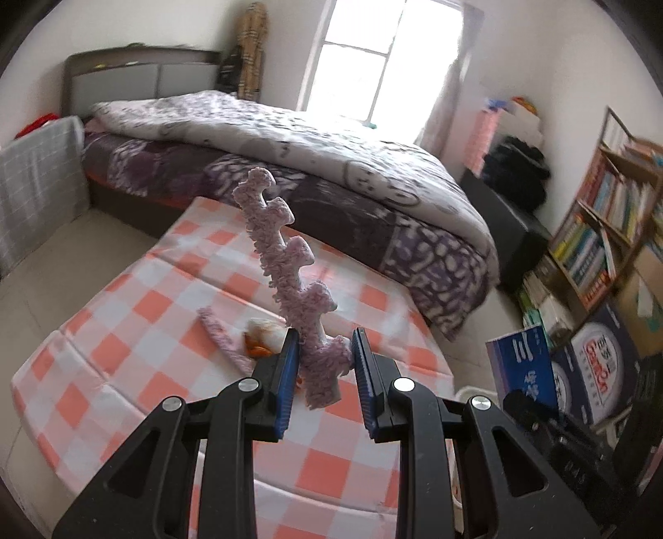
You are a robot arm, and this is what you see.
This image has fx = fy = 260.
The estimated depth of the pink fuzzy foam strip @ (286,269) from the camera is 13 centimeters.
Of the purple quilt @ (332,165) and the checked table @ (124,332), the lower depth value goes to the checked table.
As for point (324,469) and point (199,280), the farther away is point (199,280).
